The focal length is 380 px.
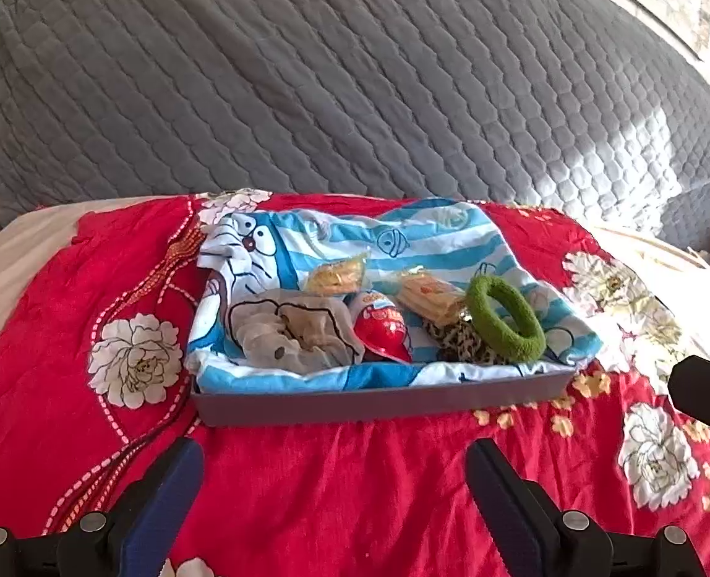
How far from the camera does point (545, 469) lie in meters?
0.236

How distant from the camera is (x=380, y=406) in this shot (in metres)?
0.257

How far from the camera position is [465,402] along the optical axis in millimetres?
273

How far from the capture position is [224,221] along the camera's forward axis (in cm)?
38.4

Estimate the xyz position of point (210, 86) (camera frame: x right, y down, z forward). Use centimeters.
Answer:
(-22.1, -32.8, 51.6)

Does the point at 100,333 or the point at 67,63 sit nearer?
the point at 100,333

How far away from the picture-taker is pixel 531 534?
0.212 feet

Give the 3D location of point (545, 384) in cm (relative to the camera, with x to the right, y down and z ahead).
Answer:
(15.8, 7.4, 28.0)

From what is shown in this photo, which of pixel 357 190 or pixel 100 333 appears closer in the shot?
pixel 100 333

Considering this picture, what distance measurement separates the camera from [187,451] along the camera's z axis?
0.095 m

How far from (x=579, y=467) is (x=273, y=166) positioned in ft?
1.916

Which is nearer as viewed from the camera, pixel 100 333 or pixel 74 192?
pixel 100 333

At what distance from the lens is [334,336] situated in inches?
10.92

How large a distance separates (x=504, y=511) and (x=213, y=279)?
27.5cm

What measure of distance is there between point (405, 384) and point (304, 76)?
50.9cm

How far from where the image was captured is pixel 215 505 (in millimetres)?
200

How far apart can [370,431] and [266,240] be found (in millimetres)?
226
